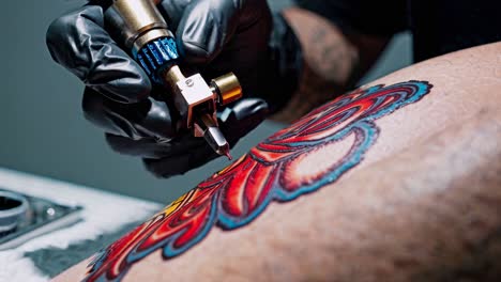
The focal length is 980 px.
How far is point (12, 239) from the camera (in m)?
0.738
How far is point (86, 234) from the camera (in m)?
0.765
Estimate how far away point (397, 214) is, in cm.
45.8
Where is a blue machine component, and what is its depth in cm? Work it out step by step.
Pixel: (157, 57)
Opposite edges: (145, 69), (173, 38)
Size in pixels = √((173 - 145)² + (69 - 38)²) = 42 px
True size ≈ 2.6 cm
Distance from the camera = focal length × true size / size in pixels = 980 × 2.6 / 42 = 60.7 cm
